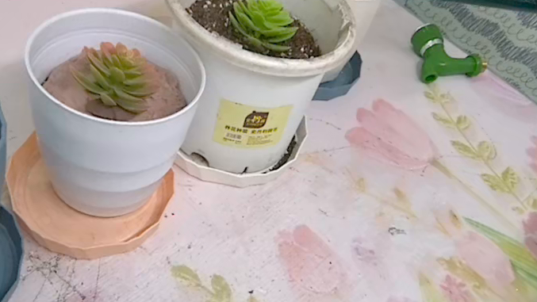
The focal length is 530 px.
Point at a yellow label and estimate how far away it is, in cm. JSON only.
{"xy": [251, 128], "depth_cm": 46.1}
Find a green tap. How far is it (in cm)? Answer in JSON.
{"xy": [436, 65], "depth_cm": 69.8}
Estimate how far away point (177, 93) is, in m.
0.437
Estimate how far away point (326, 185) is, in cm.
53.1
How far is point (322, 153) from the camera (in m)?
0.562
